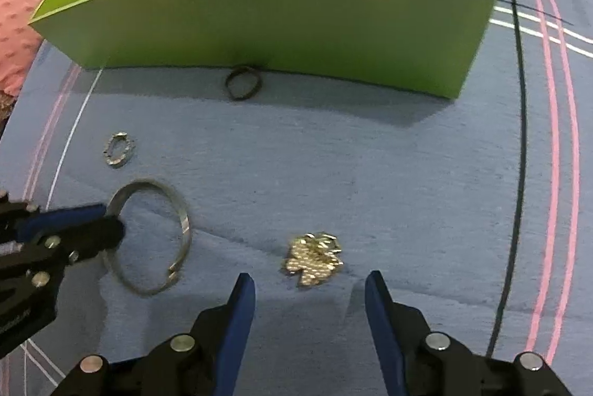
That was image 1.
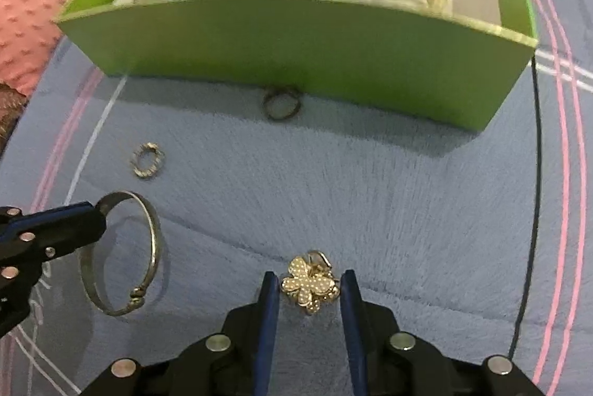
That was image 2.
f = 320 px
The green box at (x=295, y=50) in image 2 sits 0.142m from the camera.
